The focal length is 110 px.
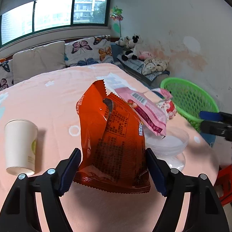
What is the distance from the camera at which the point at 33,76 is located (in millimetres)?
400

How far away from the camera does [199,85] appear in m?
0.786

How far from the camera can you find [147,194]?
0.134m

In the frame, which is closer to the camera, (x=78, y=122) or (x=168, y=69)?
(x=78, y=122)

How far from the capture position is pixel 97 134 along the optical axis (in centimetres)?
9.6

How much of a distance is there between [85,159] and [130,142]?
4.6cm

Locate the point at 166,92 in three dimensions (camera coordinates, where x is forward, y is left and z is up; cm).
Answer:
(23.6, -11.8, 5.6)

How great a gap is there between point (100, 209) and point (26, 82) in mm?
543

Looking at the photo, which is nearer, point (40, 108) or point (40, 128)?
point (40, 128)

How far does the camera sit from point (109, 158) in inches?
3.69

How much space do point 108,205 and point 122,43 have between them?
1535mm

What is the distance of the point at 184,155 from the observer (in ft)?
0.630

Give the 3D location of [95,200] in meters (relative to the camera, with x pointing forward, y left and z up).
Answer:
(0.121, 0.028, -0.121)

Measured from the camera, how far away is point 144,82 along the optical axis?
3.700 feet

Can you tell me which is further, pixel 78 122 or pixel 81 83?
pixel 81 83

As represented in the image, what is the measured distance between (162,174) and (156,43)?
138.3 centimetres

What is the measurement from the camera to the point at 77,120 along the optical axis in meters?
0.233
